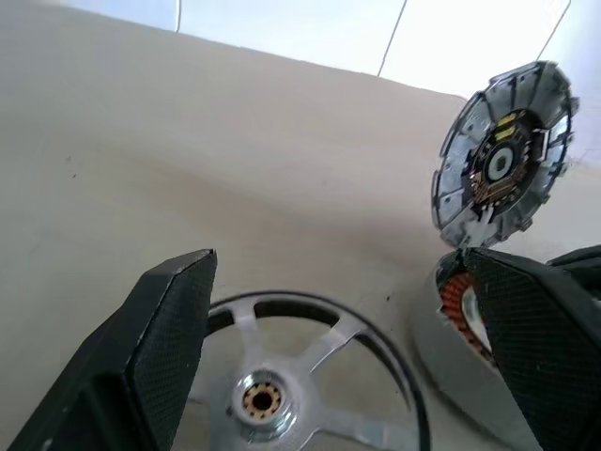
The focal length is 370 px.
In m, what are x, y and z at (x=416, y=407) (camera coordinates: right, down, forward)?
(0.043, 0.067, 0.139)

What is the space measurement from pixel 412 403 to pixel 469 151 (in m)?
0.11

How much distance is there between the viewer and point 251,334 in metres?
0.12

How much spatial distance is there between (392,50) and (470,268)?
2.194ft

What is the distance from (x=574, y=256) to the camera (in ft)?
0.68

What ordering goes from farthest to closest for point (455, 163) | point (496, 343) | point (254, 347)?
point (455, 163)
point (254, 347)
point (496, 343)

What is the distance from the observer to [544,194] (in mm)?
194

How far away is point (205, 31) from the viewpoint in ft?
1.87

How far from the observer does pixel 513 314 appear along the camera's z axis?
0.266ft

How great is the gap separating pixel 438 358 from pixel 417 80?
2.220 ft

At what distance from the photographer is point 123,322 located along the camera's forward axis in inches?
2.54

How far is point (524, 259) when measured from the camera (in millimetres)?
85

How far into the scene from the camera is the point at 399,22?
64.0cm

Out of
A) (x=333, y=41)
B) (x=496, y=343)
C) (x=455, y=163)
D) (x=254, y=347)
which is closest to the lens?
(x=496, y=343)

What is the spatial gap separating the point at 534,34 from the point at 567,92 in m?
0.68

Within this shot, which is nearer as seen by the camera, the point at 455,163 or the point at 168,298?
the point at 168,298

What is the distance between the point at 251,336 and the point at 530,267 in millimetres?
79

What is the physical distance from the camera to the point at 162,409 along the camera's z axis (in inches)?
2.63

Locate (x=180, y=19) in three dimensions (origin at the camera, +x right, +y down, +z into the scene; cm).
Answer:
(-17.9, -31.4, 54.9)

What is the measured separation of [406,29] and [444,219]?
60.6 centimetres

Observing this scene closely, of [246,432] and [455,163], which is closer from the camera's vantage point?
[246,432]

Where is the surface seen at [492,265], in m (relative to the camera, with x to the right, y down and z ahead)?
(0.046, 0.009, 0.089)

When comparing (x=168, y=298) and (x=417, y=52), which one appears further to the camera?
(x=417, y=52)
